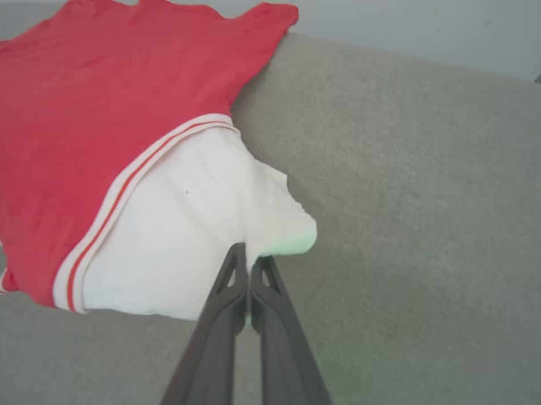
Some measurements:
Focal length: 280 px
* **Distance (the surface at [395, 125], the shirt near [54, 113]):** 300 mm.
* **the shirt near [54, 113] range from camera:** 222 mm.
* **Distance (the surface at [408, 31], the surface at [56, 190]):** 493 mm.
